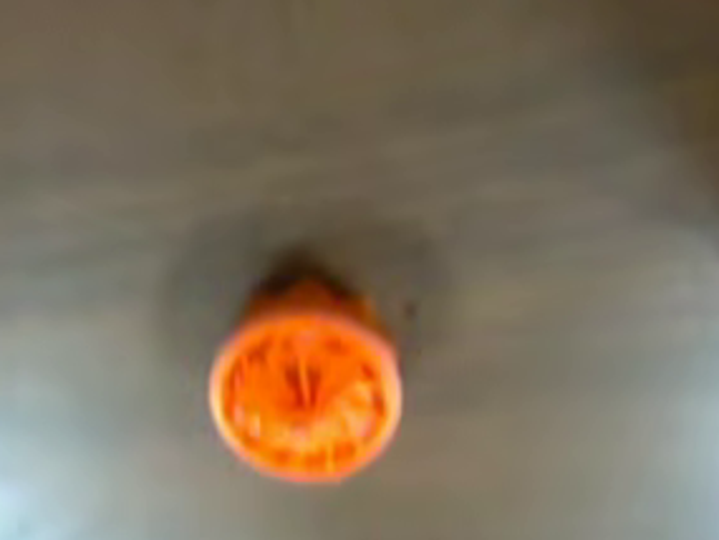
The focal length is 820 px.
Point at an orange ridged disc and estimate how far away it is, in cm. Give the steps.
Location: (303, 372)
Edges: (210, 394), (399, 394)
Span in the image = 399 - 210 = 189 px
Actual span ≈ 5.1 cm
Depth = focal length · actual span / span in the image = 820 · 5.1 / 189 = 22.1 cm
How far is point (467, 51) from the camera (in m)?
0.202
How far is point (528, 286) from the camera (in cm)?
23.1
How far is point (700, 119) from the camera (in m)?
0.207
